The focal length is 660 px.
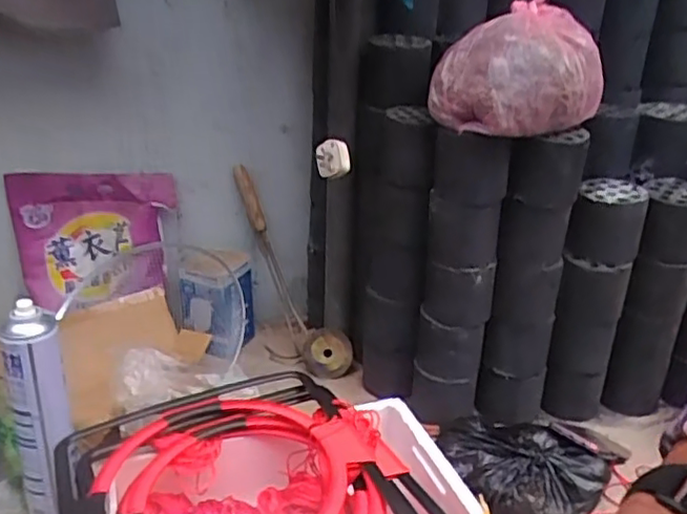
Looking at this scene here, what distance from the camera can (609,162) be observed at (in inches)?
40.57

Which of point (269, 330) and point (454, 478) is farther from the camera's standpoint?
point (269, 330)

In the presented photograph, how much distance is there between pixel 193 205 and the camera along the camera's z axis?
127.7 centimetres

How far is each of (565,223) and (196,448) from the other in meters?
0.59

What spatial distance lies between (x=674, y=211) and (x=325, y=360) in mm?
630

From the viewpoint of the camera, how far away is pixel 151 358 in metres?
0.99

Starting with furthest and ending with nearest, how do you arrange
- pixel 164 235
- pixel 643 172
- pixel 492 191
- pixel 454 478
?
pixel 164 235
pixel 643 172
pixel 492 191
pixel 454 478

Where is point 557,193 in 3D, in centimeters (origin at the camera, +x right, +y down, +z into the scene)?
(30.0, -8.9, 92.5)

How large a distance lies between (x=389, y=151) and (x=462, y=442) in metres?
0.43

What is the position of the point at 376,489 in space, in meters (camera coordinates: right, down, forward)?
(0.036, 0.255, 0.724)

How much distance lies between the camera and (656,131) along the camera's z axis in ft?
3.37

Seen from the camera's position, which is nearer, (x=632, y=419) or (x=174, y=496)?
(x=174, y=496)

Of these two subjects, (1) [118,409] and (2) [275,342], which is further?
(2) [275,342]

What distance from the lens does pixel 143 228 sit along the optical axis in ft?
4.20

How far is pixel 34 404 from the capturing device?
80.9cm

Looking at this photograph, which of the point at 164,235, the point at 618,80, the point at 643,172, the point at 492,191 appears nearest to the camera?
the point at 492,191

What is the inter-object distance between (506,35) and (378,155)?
267mm

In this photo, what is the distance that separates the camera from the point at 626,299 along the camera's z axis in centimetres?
102.0

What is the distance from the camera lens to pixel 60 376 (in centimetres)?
81.8

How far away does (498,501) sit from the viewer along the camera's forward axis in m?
0.88

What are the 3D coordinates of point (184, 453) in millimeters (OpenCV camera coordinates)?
(-192, 238, 796)

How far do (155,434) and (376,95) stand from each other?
1.849 ft

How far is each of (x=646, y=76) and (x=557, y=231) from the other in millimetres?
461
